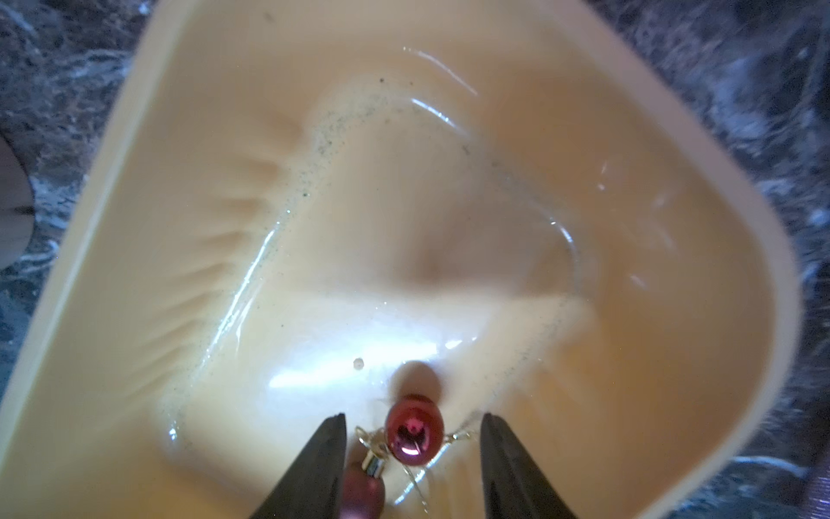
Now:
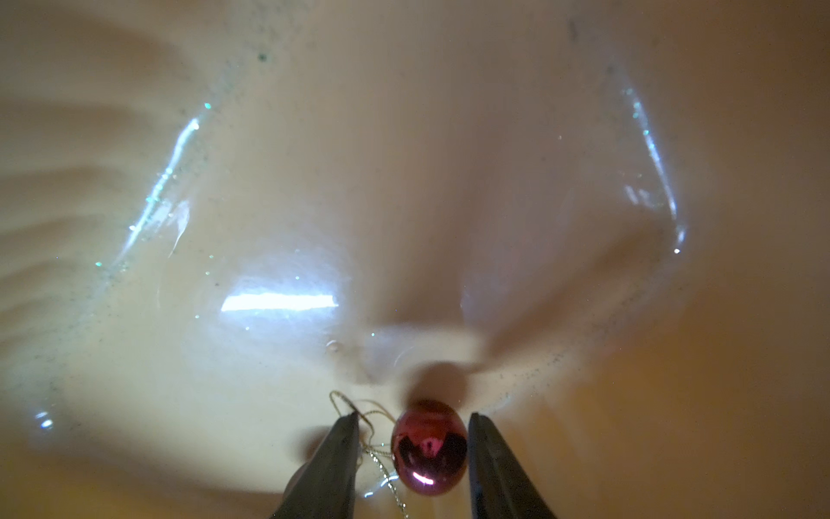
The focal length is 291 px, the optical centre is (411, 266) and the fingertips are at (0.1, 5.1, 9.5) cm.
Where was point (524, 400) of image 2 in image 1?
[507, 395]
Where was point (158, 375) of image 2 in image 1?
[244, 398]
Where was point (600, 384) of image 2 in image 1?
[559, 371]
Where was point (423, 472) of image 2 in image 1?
[409, 448]
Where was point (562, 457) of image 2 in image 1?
[537, 432]
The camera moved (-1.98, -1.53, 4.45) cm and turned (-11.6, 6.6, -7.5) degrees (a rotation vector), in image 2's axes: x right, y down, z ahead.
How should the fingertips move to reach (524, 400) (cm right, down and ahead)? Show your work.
In image 1: (507, 395)
Lens distortion: small
Corrected for the turn = (507, 395) rotated by (11.6, -6.6, 7.5) degrees = (454, 335)
Disparity in x = 454 − 524 = -70 px
Pixels from centre = 454 − 411 = 43 px
Depth = (focal length × move right − pixels from centre × move ahead) / disparity = (291 × (-1.98) − 43 × 4.45) / (-70) = (-576.18 − 191.35) / (-70) = -767.53 / (-70) = 11.0 cm
Right of the camera ≈ 4.3 cm
Down from the camera ≈ 4.7 cm
From the fingertips = (right, down, depth) − fingertips = (4.3, 4.7, 11.0) − (0.1, 5.1, 9.5) = (4.2, -0.4, 1.5) cm
Between the fingers? no
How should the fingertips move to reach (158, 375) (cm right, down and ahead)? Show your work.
In image 1: (244, 398)
Lens distortion: small, but non-square pixels can throw off triangulation
Depth ≈ 10.0 cm
Right of the camera ≈ -8.7 cm
Down from the camera ≈ 3.5 cm
From the fingertips = (right, down, depth) − fingertips = (-8.7, 3.5, 10.0) − (0.1, 5.1, 9.5) = (-8.8, -1.6, 0.5) cm
Between the fingers? no
